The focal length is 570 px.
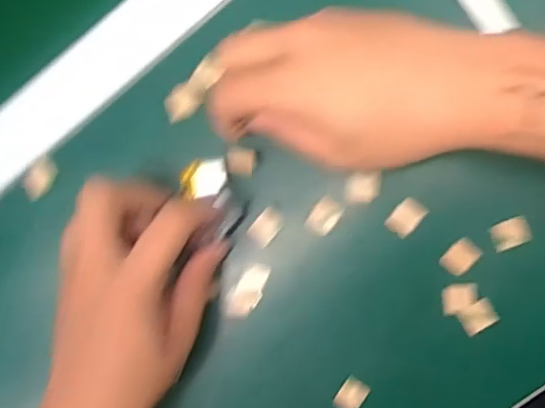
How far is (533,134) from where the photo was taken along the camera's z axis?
24.9cm

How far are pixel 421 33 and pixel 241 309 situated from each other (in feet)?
0.650

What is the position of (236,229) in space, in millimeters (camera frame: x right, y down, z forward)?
(-22, 16, 360)

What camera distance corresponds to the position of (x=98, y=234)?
0.318 meters

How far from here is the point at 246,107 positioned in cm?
30.2

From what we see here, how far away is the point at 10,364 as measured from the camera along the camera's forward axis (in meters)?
0.674

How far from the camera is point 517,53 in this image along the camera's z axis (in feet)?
0.836

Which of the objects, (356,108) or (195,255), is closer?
(356,108)

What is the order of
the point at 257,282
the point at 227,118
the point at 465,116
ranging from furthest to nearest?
the point at 257,282, the point at 227,118, the point at 465,116

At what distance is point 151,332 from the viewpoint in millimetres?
316

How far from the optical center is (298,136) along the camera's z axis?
28.8 centimetres

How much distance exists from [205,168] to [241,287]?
7.8 cm

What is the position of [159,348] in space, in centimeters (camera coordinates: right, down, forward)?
(-6.2, 8.0, 32.3)

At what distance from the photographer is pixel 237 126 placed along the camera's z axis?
0.317 meters

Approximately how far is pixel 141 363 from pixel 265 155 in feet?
0.444

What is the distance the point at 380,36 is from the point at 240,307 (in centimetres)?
18.9

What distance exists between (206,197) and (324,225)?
0.073m

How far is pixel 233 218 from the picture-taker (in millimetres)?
354

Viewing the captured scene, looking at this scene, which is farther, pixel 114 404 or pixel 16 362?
pixel 16 362

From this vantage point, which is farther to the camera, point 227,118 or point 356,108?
point 227,118

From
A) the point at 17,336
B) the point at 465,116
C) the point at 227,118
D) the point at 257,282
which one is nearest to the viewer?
the point at 465,116

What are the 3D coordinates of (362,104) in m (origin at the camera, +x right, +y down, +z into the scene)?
(0.041, -0.045, 0.256)

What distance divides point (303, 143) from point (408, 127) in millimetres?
56
